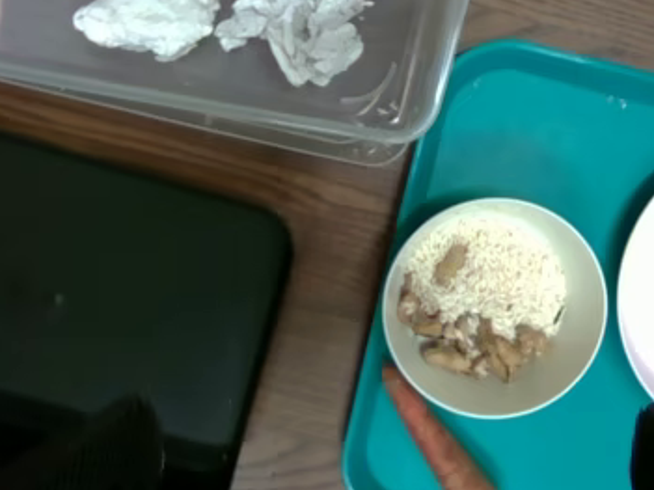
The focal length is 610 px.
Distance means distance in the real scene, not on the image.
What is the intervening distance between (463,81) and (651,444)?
284 millimetres

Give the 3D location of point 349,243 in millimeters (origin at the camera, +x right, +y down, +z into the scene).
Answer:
(14, -1, 365)

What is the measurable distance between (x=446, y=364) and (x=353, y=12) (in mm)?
201

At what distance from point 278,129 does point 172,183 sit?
0.07 m

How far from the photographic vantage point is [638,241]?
1.104ft

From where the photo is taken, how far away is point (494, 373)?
1.125ft

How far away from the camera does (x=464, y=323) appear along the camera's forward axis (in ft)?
1.10

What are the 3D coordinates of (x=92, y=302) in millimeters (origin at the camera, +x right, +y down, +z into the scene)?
(-138, 34, 381)

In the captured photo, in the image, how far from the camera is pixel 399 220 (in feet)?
1.13

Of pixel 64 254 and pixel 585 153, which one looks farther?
pixel 64 254

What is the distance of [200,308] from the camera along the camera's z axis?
1.232ft

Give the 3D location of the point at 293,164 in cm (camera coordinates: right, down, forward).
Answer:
(-1.9, -4.7, 36.1)

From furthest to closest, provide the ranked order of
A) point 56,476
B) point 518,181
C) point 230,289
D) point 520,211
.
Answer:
point 230,289
point 518,181
point 520,211
point 56,476

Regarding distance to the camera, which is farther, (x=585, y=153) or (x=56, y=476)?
(x=585, y=153)

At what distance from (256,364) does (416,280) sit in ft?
0.36

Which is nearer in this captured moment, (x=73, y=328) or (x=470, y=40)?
(x=470, y=40)

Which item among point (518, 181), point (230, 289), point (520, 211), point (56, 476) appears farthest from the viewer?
point (230, 289)

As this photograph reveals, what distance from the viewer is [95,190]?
371mm

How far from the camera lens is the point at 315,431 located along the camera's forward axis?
0.38 metres

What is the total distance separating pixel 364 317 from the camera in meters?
0.37

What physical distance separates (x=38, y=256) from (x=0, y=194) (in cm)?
4.2

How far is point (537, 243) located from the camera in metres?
0.34

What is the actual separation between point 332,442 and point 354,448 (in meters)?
0.02
